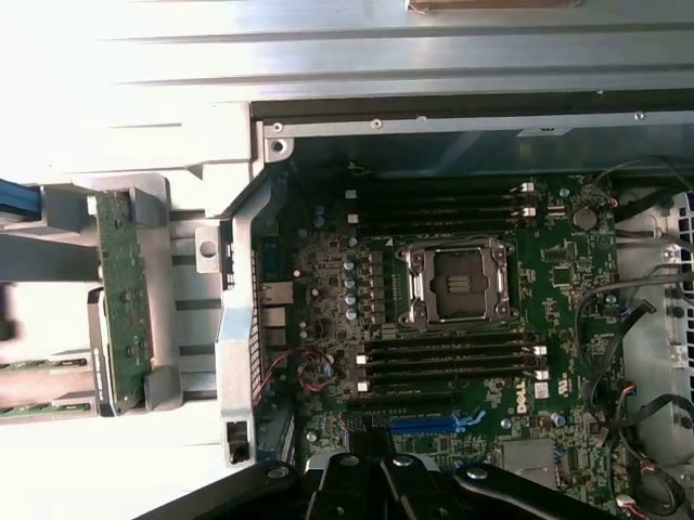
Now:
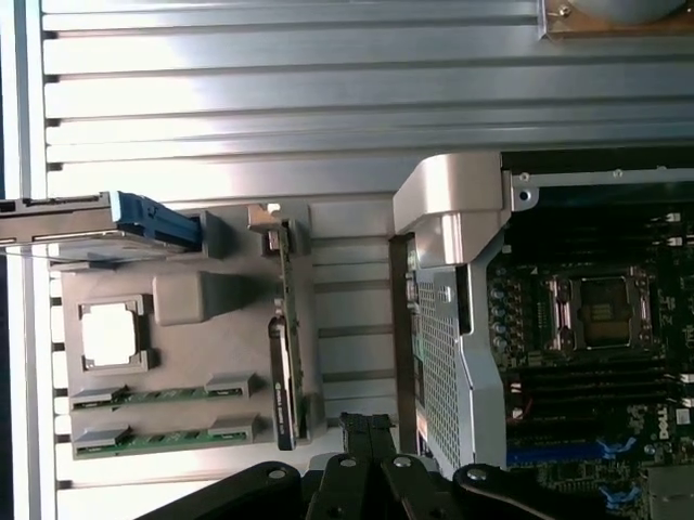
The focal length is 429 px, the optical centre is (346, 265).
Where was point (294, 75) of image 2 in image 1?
[155, 47]
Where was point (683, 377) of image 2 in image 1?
[535, 349]
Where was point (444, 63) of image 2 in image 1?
[307, 34]
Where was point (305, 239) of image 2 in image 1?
[161, 212]
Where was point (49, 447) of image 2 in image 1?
out of view
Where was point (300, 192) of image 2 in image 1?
[160, 164]
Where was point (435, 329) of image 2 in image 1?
hidden
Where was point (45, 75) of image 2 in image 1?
out of view
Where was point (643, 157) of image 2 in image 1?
[404, 107]
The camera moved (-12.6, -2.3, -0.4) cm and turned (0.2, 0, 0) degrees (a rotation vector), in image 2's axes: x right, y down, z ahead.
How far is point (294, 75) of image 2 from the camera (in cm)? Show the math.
In image 1: (155, 47)
Lens distortion: small
With the camera's turn undone = (155, 47) rotated by (-0.2, 0, 0) degrees = (155, 49)
Disparity in x = 155 - 294 = -139 px
Pixels from centre = 155 - 346 = -191 px
Depth = (focal length · move right - pixels from centre · move ahead) / disparity = (429 · (-12.6) - (-191) · (-0.4)) / (-139) = (-5405.4 - 76.4) / (-139) = -5481.8 / (-139) = 39.4 cm
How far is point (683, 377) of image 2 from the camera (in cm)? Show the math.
In image 1: (535, 349)
Lens distortion: small
With the camera's turn undone = (535, 349) rotated by (-0.2, 0, 0) degrees = (535, 351)
Disparity in x = 535 - 683 = -148 px
Pixels from centre = 535 - 346 = 189 px
Depth = (focal length · move right - pixels from centre · move ahead) / disparity = (429 · (-12.6) - 189 · (-0.4)) / (-148) = (-5405.4 - (-75.6)) / (-148) = -5329.8 / (-148) = 36.0 cm
